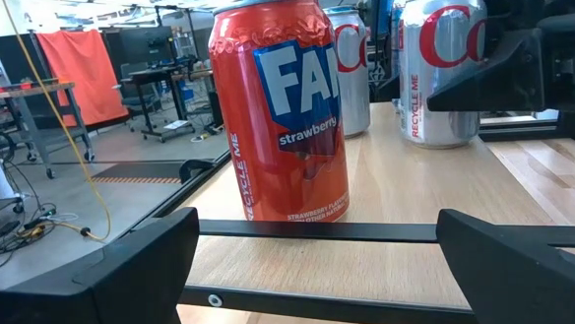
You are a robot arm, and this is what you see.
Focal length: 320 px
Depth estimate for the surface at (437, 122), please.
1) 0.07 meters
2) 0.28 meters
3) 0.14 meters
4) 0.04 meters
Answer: 2
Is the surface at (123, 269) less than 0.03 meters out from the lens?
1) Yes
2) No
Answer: 2
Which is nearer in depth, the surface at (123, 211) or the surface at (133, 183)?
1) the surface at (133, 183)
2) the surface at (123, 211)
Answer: 2
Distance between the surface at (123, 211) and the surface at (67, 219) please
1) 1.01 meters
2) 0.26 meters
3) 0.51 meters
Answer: 3
